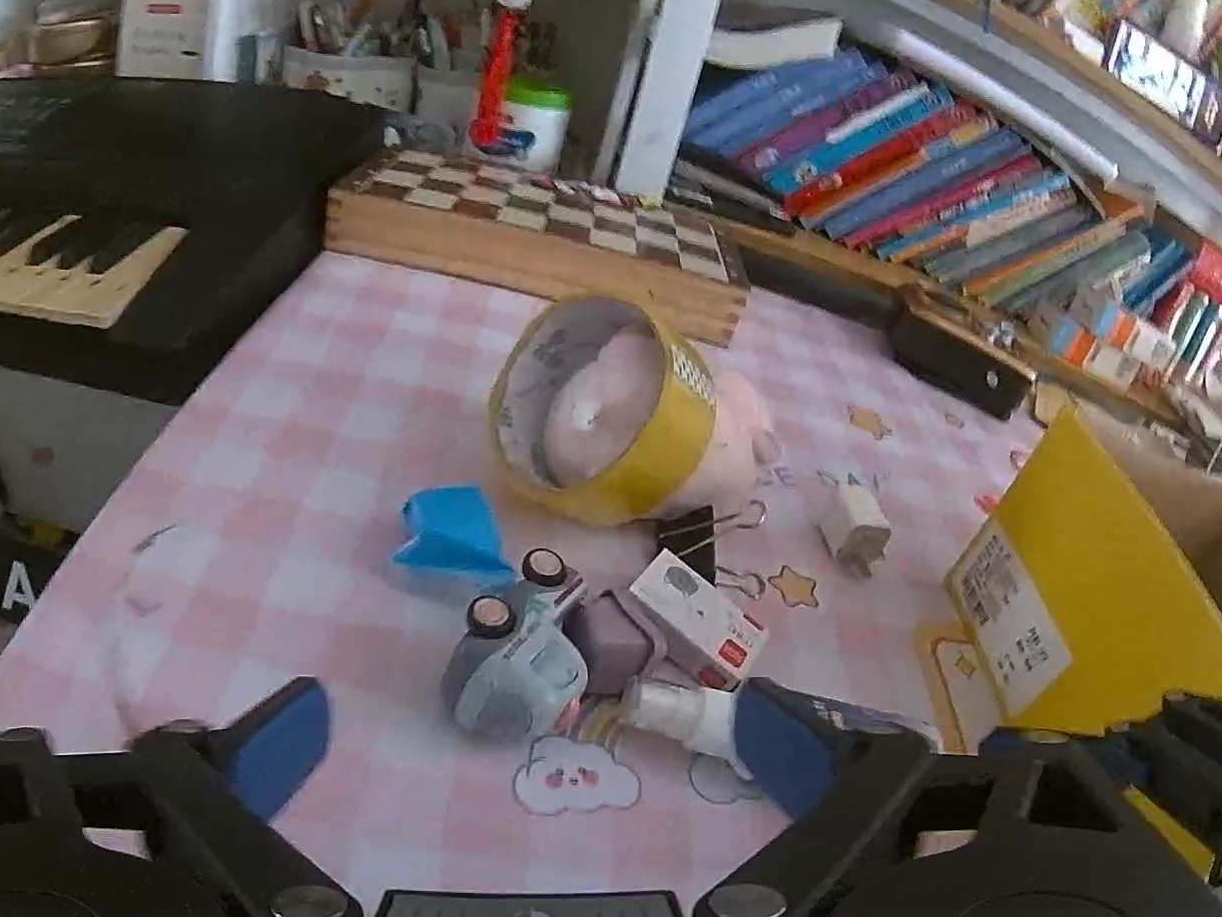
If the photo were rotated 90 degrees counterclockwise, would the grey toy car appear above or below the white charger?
below
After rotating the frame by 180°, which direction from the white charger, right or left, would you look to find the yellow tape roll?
right
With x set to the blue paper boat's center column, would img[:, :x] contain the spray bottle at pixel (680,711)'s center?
no
